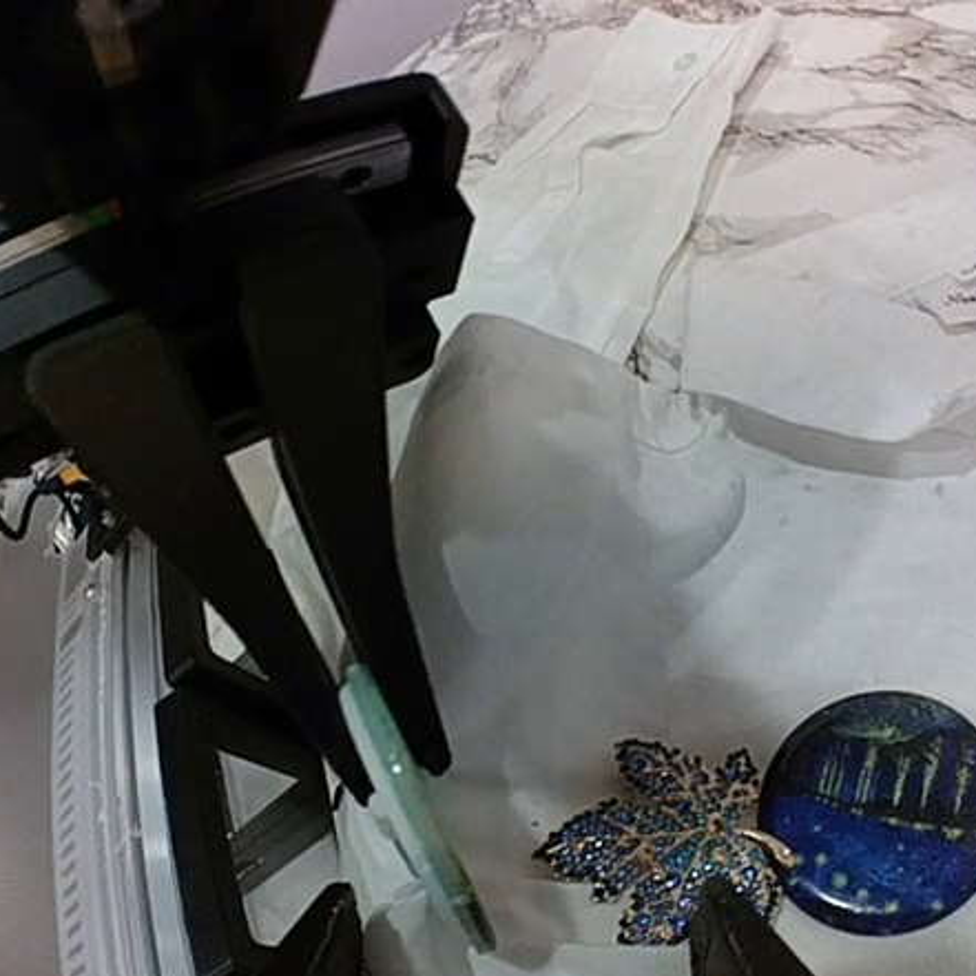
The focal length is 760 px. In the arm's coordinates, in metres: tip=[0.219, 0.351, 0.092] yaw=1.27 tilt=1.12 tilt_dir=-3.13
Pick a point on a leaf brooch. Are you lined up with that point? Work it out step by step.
Leaf brooch: pixel (669, 837)
Spot straight below the gripper: (577, 921)
Error right in the picture ≈ 0.009 m
Error up in the picture ≈ 0.014 m
Picture right, in the arm's axes = (cos(yaw), sin(yaw)) = (cos(1.27), sin(1.27)) = (0.296, 0.955)
Picture up, in the arm's axes = (-sin(yaw), cos(yaw)) = (-0.955, 0.296)
Move = error right × picture right + error up × picture up = 0.009 × (0.296, 0.955) + 0.014 × (-0.955, 0.296) = (-0.011, 0.013) m
Target = tip + move = (0.219, 0.351) + (-0.011, 0.013) = (0.208, 0.364) m
Length of the move = √((-0.011)² + 0.013²) = 0.017 m
Lined up (within 0.02 m)? 0.017 < 0.02, so yes
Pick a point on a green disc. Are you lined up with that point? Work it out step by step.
Green disc: pixel (437, 864)
Spot straight below the gripper: (577, 921)
Error right in the picture ≈ -0.002 m
Error up in the picture ≈ 0.007 m
Picture right, in the arm's axes = (cos(yaw), sin(yaw)) = (cos(1.27), sin(1.27)) = (0.296, 0.955)
Picture up, in the arm's axes = (-sin(yaw), cos(yaw)) = (-0.955, 0.296)
Move = error right × picture right + error up × picture up = -0.002 × (0.296, 0.955) + 0.007 × (-0.955, 0.296) = (-0.007, 0.000) m
Target = tip + move = (0.219, 0.351) + (-0.007, 0.000) = (0.212, 0.351) m
Length of the move = √((-0.007)² + 0.000²) = 0.007 m
Lined up (within 0.02 m)? 0.007 < 0.02, so yes
